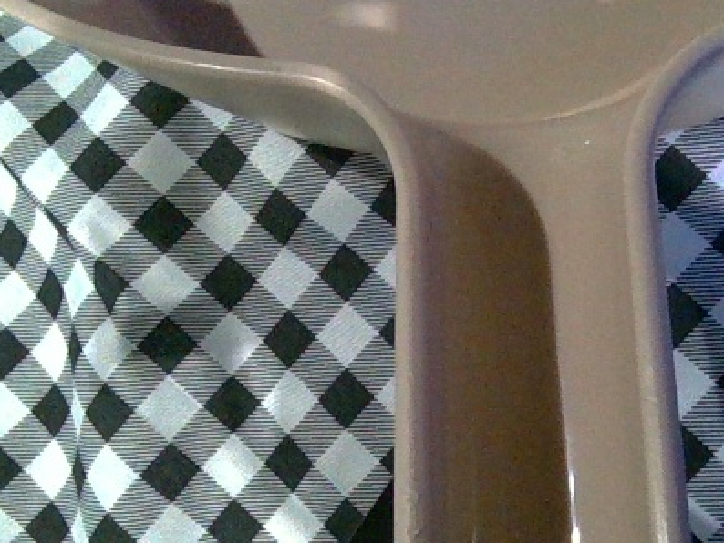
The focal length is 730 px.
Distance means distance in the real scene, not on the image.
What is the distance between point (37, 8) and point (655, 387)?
0.092 metres

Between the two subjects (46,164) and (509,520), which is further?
(46,164)

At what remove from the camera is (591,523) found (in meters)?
0.076

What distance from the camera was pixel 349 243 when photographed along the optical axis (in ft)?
0.521

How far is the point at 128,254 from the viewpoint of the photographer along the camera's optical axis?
16.8cm

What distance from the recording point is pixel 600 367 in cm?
7.9

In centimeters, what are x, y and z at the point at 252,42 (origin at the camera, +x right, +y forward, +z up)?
(-2.1, 15.1, 4.5)

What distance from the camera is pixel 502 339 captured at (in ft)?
0.286

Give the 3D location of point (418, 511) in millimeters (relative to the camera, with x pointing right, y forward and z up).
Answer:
(6, 71, -24)

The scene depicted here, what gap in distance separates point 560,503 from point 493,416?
0.042 ft

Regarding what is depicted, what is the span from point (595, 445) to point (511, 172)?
0.129ft

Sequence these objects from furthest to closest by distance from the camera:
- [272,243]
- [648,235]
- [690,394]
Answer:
[272,243]
[690,394]
[648,235]

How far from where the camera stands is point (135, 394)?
0.535ft

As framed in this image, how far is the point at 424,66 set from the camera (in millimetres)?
149

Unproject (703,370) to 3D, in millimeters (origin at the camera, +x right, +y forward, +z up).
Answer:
(66, 133, -19)

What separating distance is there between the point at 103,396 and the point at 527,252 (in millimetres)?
111

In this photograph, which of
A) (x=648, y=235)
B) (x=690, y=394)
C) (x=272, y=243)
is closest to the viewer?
(x=648, y=235)

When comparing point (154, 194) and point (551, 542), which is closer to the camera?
point (551, 542)

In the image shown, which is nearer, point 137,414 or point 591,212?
point 591,212

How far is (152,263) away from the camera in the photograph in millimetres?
167

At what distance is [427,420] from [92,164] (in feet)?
0.413

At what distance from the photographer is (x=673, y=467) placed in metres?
0.066

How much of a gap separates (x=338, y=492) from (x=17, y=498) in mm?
87
